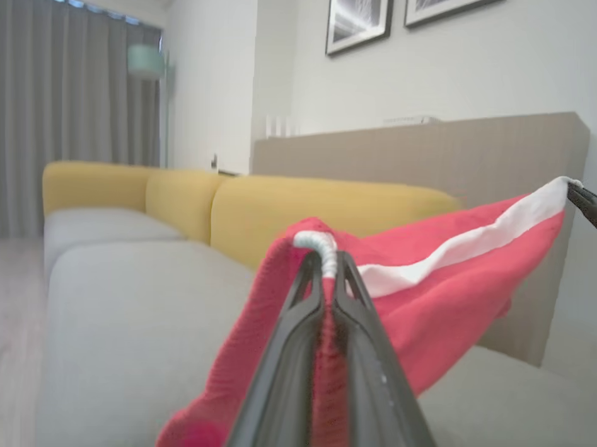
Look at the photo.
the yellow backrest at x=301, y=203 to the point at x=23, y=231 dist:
290.1 centimetres
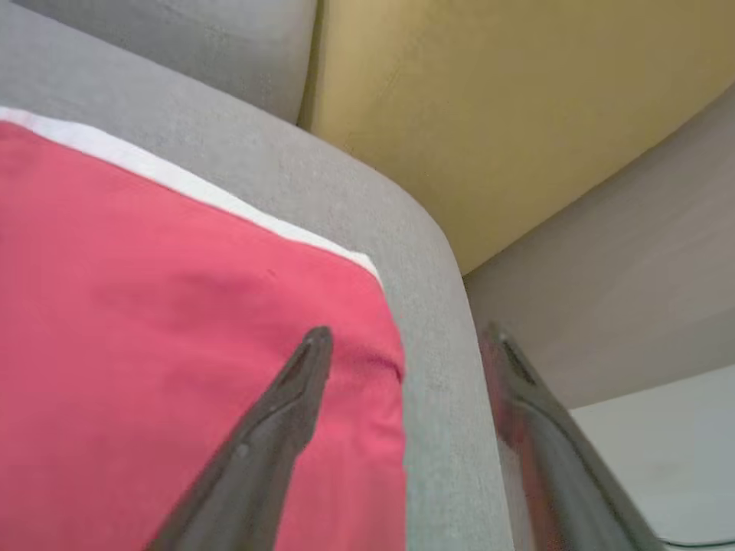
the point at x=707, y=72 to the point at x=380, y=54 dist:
29.0 centimetres
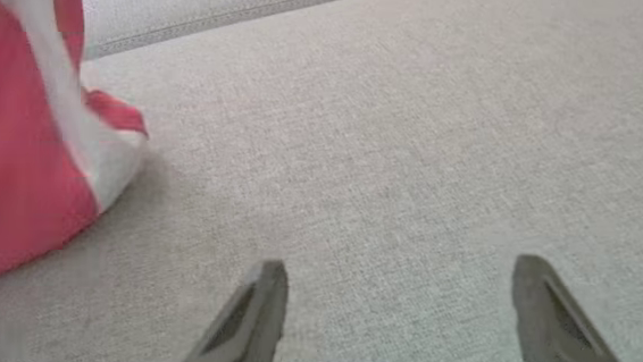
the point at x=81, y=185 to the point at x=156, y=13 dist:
44.6 centimetres
